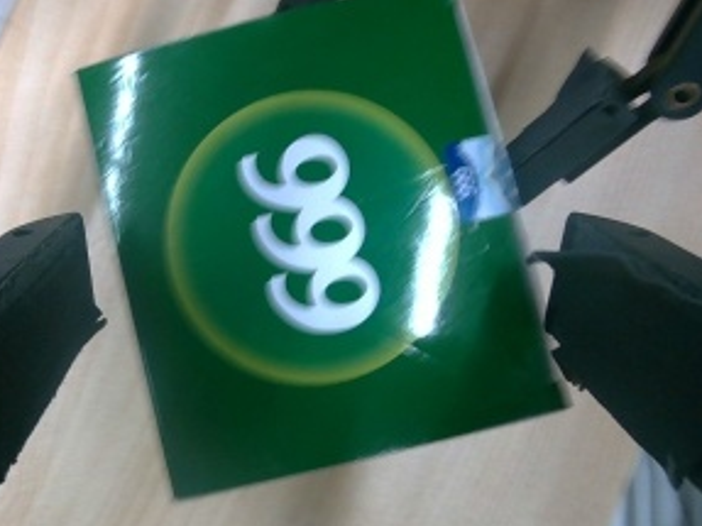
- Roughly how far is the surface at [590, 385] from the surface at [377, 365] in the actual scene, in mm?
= 34
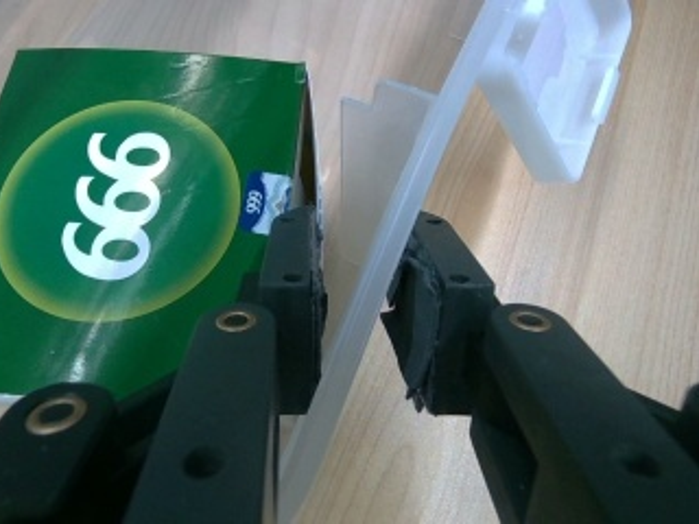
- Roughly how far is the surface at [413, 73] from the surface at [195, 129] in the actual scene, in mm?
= 136
